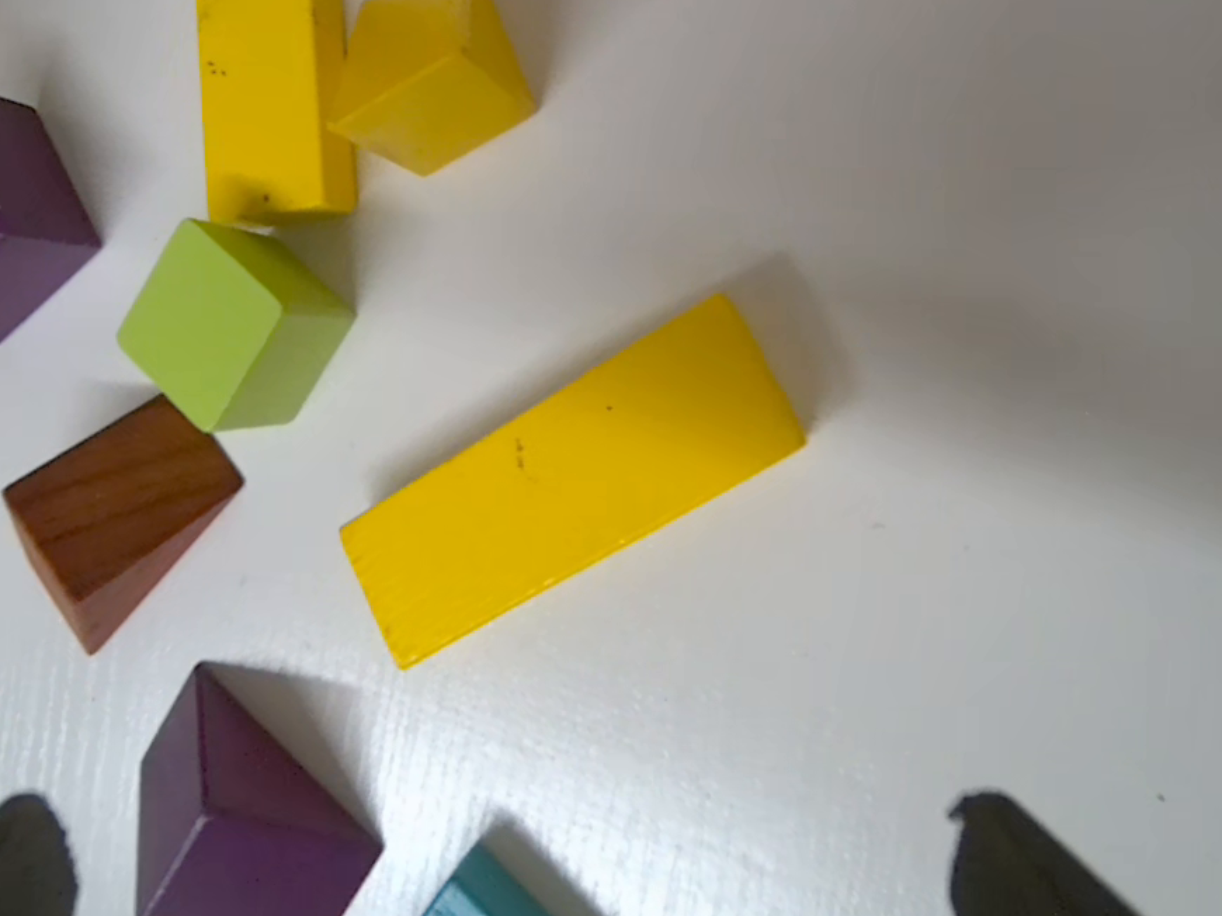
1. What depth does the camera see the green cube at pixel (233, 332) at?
about 7.3in
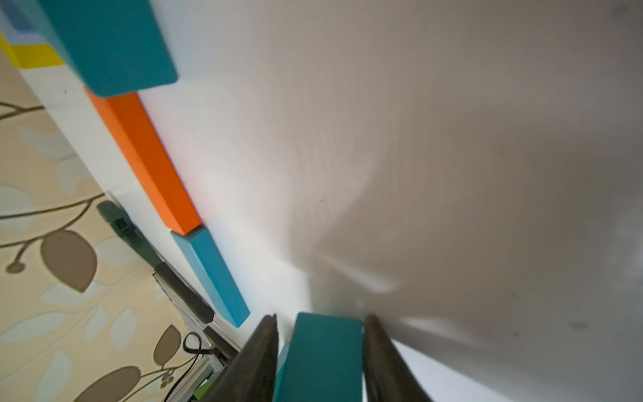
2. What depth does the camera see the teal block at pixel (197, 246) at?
about 5.9in
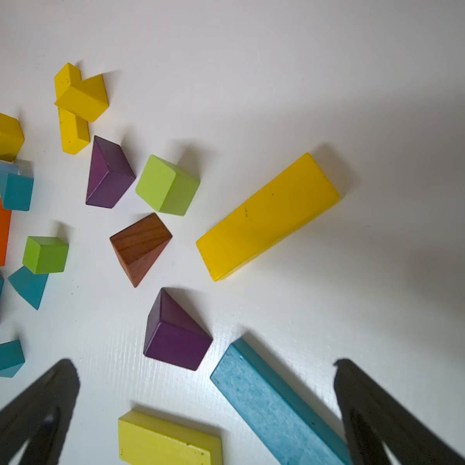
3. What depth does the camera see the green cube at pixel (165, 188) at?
about 7.0in
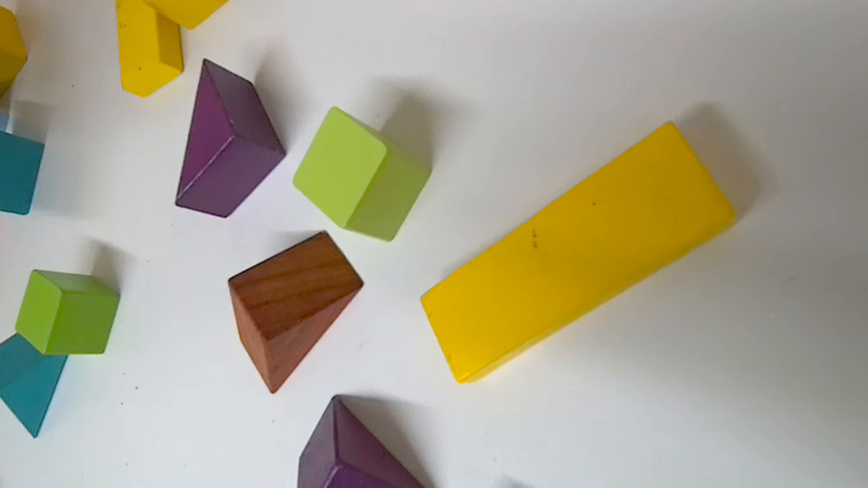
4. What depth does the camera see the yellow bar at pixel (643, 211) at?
about 6.6in
